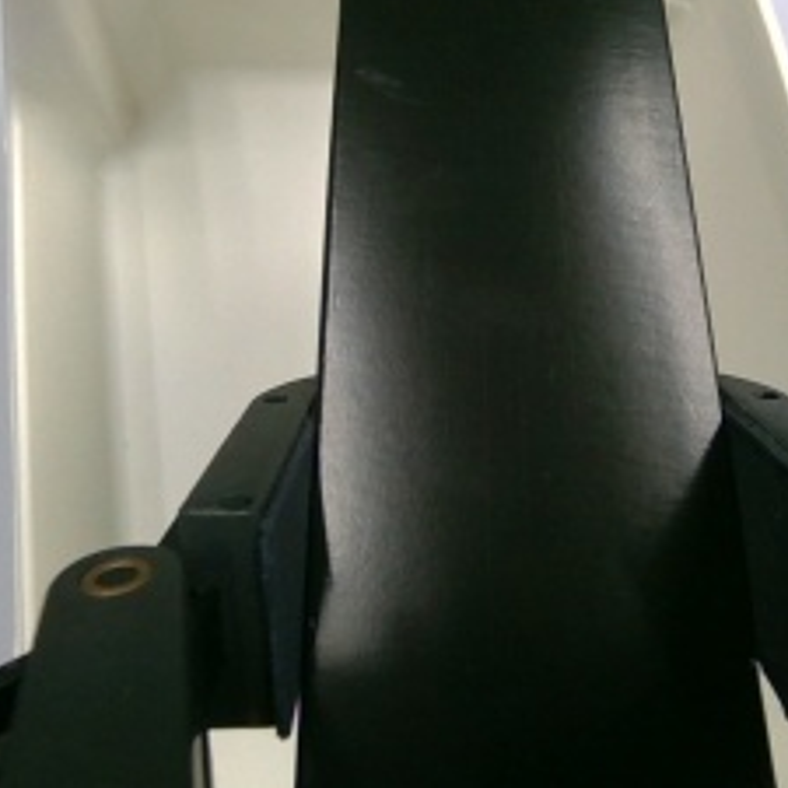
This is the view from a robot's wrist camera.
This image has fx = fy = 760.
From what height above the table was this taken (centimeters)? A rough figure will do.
Approximately 23 cm
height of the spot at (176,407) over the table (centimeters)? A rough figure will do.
Approximately 0 cm
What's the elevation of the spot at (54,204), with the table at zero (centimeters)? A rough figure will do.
Approximately 2 cm
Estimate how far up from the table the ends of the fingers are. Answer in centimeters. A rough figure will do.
Approximately 13 cm
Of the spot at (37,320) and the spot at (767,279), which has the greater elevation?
The spot at (767,279)
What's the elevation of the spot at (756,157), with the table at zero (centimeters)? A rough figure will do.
Approximately 7 cm
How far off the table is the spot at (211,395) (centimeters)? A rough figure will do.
Approximately 0 cm
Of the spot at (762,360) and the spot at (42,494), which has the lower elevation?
The spot at (42,494)
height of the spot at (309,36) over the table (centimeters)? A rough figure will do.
Approximately 2 cm
